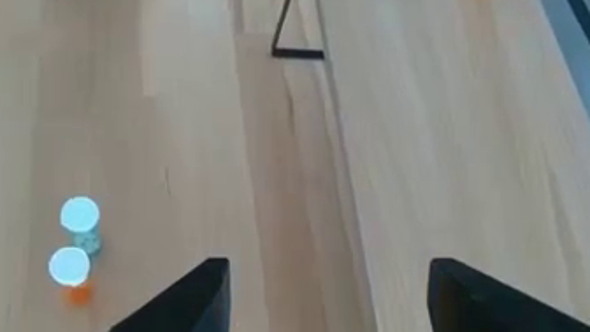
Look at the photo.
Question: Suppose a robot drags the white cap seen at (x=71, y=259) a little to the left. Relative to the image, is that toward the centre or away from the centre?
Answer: away from the centre

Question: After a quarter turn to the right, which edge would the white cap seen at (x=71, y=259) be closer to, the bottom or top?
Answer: top

